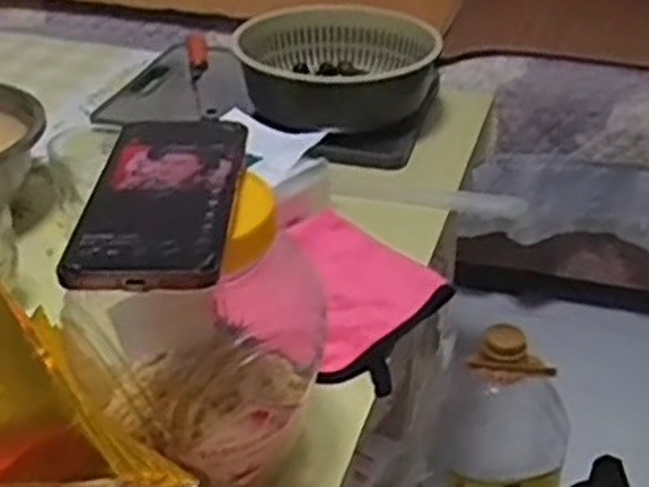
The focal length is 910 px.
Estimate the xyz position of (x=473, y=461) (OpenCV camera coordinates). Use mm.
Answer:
(182, 265, 1100)

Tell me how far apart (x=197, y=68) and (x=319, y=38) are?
0.582 feet

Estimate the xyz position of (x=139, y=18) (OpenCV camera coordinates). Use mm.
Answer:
(-320, -389, 1583)

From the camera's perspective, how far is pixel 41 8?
159.0cm

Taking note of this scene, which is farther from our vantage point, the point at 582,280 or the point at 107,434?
the point at 582,280

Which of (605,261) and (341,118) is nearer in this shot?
(341,118)

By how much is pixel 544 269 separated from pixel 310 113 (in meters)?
0.667

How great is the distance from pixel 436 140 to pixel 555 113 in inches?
12.41

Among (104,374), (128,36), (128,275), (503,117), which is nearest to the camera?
(128,275)

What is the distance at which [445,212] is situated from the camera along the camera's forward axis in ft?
2.803

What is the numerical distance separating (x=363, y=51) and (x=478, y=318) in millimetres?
623

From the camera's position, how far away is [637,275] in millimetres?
1452

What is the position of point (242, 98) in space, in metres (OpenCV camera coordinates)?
(-0.091, -0.163, 1.023)

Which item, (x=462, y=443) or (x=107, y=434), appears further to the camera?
(x=462, y=443)

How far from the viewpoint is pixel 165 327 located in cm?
64.4

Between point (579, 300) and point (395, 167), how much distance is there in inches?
29.22

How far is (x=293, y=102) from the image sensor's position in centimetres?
96.4

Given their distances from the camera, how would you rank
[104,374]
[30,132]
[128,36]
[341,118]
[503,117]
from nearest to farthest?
[104,374]
[30,132]
[341,118]
[503,117]
[128,36]

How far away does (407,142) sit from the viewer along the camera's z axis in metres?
0.930

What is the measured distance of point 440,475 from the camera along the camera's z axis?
3.526 feet

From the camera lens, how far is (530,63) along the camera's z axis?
1333 millimetres

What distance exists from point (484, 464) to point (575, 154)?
482 millimetres

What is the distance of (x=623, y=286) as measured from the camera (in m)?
1.485
